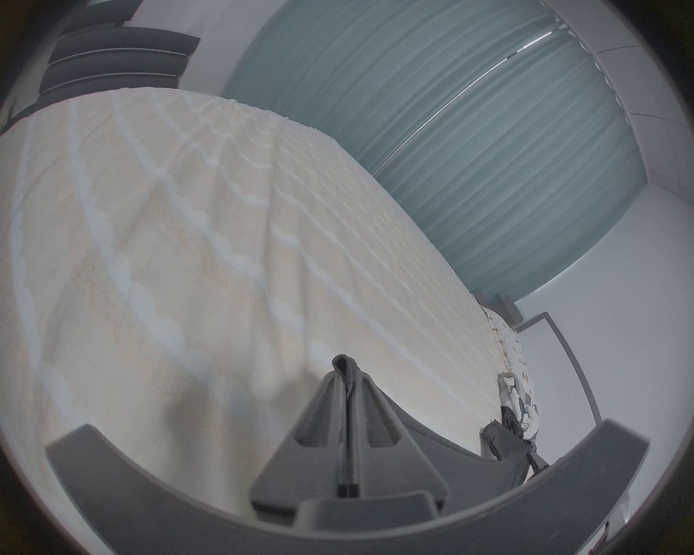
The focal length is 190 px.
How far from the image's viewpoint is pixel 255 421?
88 millimetres

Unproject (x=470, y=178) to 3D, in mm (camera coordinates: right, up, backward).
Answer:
(901, 720, -1115)

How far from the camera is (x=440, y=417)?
20.9 centimetres

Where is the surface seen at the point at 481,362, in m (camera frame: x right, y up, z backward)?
(0.435, -0.275, -0.491)

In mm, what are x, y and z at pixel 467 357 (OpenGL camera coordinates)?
(316, -209, -414)

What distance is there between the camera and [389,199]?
83.5 centimetres

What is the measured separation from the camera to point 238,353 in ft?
0.34

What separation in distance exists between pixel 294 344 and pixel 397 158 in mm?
1439

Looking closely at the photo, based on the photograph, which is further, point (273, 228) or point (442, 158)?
point (442, 158)

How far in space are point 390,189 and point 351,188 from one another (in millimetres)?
965

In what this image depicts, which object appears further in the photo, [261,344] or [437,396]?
[437,396]

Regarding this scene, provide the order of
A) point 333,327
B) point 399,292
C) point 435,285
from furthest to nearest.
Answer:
point 435,285 → point 399,292 → point 333,327

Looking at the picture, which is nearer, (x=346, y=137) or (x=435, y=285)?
(x=435, y=285)

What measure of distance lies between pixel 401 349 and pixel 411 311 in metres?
0.10

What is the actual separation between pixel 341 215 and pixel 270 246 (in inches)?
7.66

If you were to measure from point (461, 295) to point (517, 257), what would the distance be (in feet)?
3.61

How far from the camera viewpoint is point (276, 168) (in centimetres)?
27.5

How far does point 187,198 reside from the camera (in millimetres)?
133

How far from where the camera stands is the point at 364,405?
6.4 cm

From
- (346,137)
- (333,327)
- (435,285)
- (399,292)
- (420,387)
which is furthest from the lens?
(346,137)

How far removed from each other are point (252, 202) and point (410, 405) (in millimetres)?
294

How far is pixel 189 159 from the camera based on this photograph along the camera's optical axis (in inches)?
6.08

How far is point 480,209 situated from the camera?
119.9 centimetres
